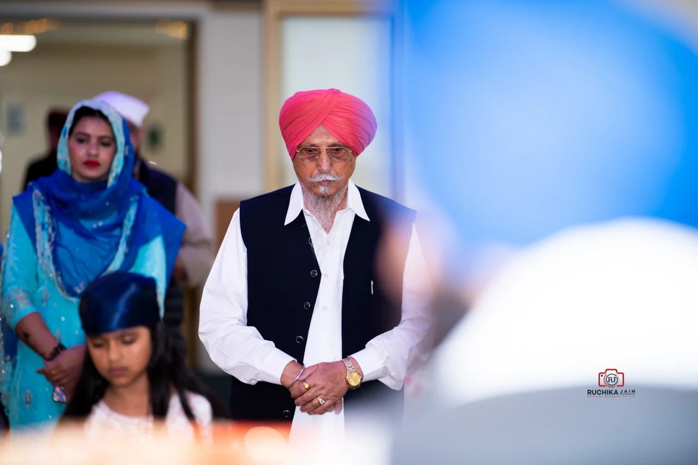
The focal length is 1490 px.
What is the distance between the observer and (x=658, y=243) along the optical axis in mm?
5113

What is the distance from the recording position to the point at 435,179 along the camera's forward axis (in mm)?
4984

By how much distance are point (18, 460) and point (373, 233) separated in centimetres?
134

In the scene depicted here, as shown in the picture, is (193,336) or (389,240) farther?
(193,336)

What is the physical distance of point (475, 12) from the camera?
5043mm

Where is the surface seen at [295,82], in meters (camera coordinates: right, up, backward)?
(-0.18, 0.50, -4.93)

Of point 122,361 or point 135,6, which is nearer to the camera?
point 122,361

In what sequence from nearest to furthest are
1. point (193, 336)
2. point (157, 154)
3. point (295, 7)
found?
point (295, 7), point (193, 336), point (157, 154)

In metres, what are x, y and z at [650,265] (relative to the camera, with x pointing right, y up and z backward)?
(1.05, -0.12, -5.18)

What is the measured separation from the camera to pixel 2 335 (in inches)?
185

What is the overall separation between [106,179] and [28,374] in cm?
66

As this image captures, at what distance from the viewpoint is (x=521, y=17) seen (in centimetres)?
508

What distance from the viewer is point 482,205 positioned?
5027 millimetres

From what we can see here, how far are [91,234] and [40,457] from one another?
0.73 m

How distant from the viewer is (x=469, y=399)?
5.06 metres

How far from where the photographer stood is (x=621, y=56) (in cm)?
511

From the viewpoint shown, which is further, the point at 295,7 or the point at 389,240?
the point at 295,7

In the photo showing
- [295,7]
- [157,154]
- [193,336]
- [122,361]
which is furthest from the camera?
[157,154]

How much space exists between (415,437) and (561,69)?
1.35m

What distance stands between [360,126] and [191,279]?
108 cm

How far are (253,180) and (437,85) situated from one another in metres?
4.07

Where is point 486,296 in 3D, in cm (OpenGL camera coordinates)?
(47, -22, -504)

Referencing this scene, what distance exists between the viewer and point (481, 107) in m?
5.02
